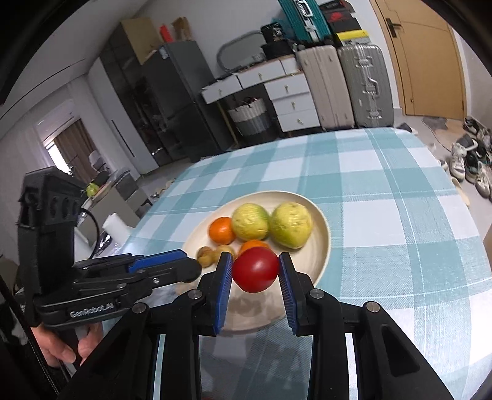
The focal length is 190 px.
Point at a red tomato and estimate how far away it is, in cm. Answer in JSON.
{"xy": [255, 270], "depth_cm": 11.2}
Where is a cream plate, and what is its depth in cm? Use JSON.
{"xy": [250, 311], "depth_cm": 17.7}
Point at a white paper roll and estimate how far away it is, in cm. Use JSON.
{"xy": [113, 225], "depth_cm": 51.1}
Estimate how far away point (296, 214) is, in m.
0.194
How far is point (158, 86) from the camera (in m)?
1.567
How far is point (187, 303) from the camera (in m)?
0.070
